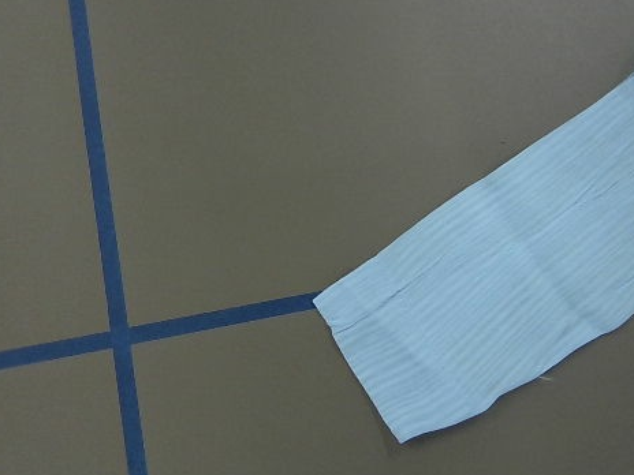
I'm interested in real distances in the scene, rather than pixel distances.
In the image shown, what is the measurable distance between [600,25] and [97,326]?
0.392 m

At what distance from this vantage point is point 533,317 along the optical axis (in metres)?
0.397

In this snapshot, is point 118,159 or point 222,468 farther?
point 118,159

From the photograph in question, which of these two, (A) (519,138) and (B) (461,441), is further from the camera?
(A) (519,138)

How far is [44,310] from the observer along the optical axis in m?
0.380

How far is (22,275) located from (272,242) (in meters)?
0.146

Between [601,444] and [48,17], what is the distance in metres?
0.440

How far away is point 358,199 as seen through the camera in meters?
0.404

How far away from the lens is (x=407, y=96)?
0.419 meters

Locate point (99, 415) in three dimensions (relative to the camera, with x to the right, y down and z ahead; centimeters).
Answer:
(-12.3, 10.1, 37.3)

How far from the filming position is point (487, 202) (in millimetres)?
409

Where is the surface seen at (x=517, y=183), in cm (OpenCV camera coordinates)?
(13.2, -3.6, 41.1)

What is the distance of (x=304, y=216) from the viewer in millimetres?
400

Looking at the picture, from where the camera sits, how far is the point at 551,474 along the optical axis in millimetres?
383

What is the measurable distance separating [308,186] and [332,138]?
36 mm

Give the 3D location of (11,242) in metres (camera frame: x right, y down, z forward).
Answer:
(-0.179, 0.003, 0.386)

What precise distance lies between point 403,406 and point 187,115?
0.736 ft

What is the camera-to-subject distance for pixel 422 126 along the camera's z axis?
0.415 metres

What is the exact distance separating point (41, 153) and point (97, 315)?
0.105 meters

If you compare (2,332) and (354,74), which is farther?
(354,74)

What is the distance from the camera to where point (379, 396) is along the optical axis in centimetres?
38.3
